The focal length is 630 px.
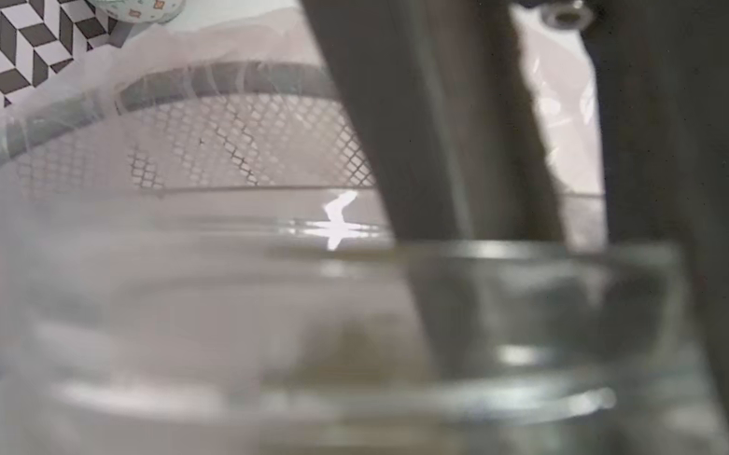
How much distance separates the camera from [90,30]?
0.581 metres

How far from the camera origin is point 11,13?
1.642ft

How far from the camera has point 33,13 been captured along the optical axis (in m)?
0.519

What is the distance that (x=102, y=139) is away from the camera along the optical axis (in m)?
0.177

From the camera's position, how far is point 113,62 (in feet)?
0.567

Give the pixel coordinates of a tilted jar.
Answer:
(343, 445)
